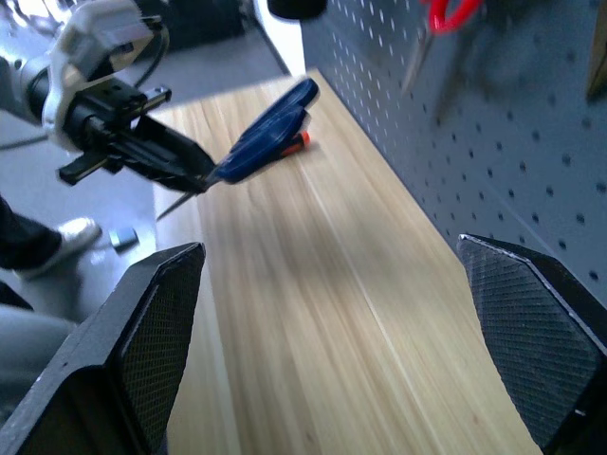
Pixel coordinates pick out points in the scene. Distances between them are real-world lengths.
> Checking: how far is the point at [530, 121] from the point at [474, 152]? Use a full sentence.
The straight-line distance between the point at [530, 121] and the point at [474, 152] is 6.3 cm.
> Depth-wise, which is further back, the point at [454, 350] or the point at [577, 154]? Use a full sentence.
Depth comparison of the point at [454, 350] and the point at [577, 154]: the farther is the point at [454, 350].
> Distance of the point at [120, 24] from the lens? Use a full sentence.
The estimated depth of the point at [120, 24] from the camera is 22.7 cm.
